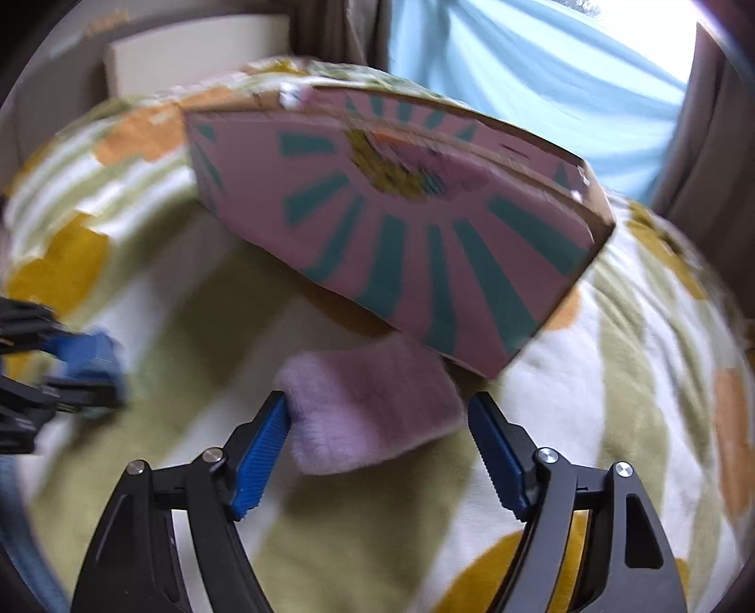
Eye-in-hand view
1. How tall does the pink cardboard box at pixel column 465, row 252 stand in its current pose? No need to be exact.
107 mm.
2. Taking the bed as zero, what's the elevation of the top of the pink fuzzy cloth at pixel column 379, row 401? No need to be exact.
33 mm.
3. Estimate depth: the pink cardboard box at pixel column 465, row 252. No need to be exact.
108 mm.
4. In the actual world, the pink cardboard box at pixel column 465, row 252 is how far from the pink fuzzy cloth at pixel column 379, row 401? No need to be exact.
68 mm.
